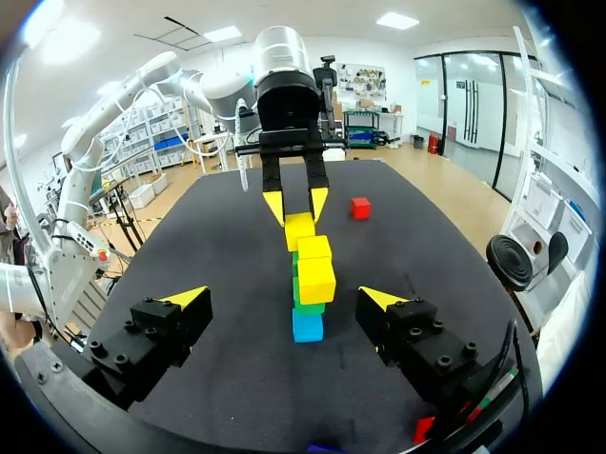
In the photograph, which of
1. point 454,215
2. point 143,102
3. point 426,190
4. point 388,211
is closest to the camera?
point 388,211

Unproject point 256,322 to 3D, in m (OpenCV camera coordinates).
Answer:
(-0.054, 0.114, 0.217)

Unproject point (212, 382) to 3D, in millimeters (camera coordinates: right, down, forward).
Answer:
(-91, 166, 149)

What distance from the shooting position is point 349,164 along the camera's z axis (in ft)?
2.122

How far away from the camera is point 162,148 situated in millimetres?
3489

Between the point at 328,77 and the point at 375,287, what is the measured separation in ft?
8.199

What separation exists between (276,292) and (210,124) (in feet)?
14.496

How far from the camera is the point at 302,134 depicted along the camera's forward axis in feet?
0.723

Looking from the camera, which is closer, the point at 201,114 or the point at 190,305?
the point at 190,305

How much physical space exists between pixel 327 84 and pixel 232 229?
2340 millimetres

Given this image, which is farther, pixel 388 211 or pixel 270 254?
pixel 388 211

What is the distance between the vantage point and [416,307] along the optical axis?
68 mm

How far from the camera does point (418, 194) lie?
45.8 cm

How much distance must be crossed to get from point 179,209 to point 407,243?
0.530 meters

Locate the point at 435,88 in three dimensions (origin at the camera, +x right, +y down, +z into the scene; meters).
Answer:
(3.005, -2.976, 2.906)

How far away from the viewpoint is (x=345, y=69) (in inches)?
129.29

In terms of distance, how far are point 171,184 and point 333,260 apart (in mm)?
3532

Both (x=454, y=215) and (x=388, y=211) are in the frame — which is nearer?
(x=388, y=211)

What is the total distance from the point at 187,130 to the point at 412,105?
5215 millimetres

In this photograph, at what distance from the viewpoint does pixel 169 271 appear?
0.928ft

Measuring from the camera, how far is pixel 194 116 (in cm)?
336.5

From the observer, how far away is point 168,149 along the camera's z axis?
360.2 centimetres

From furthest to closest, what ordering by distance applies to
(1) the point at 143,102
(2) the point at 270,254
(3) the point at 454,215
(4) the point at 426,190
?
(1) the point at 143,102
(4) the point at 426,190
(3) the point at 454,215
(2) the point at 270,254
